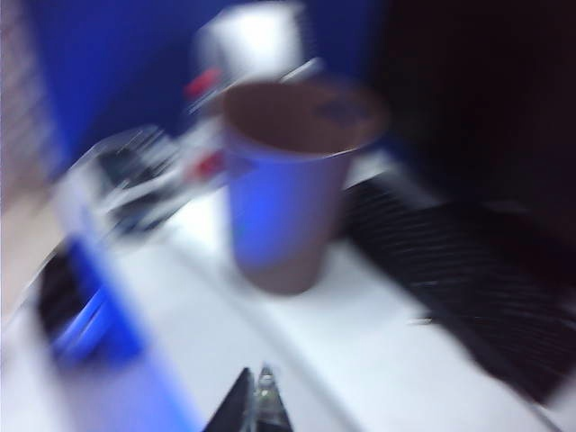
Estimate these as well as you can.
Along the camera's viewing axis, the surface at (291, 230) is 507 mm out.
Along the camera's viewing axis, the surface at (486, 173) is 573 mm out.
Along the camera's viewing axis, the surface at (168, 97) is 882 mm out.
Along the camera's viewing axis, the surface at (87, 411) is 478 mm out.
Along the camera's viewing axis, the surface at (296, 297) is 616 mm out.
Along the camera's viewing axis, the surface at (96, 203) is 749 mm out.
